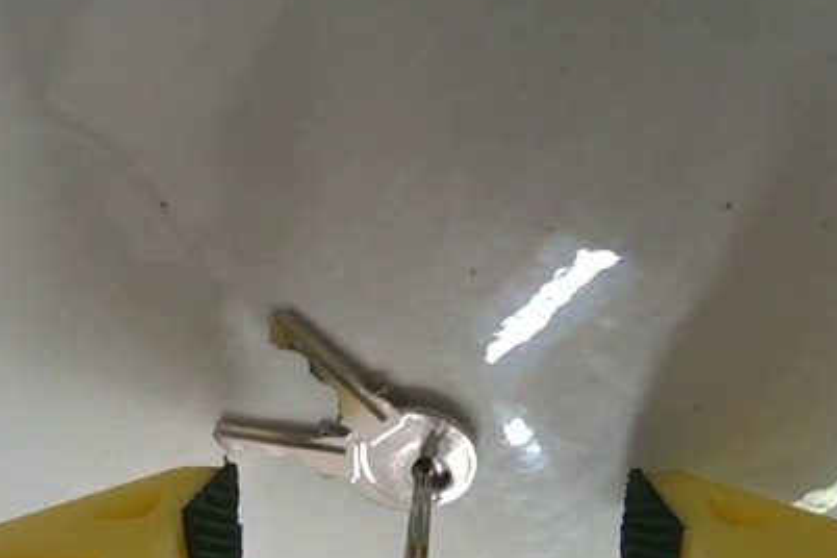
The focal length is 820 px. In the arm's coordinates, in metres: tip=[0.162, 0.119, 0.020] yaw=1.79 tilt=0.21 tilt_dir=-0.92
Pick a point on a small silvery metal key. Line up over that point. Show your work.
Small silvery metal key: pixel (357, 438)
Where the gripper would land: (442, 476)
Error right in the picture ≈ -0.011 m
Error up in the picture ≈ 0.003 m
Picture right, in the arm's axes = (cos(yaw), sin(yaw)) = (cos(1.79), sin(1.79)) = (-0.217, 0.976)
Picture up, in the arm's axes = (-sin(yaw), cos(yaw)) = (-0.976, -0.217)
Move = error right · picture right + error up · picture up = -0.011 · (-0.217, 0.976) + 0.003 · (-0.976, -0.217) = (-0.001, -0.011) m
Target = tip + move = (0.162, 0.119) + (-0.001, -0.011) = (0.161, 0.108) m
Distance to move = √((-0.001)² + (-0.011)²) = 0.011 m
Lined up to begin with (within 0.02 m)? 0.011 < 0.02, so yes
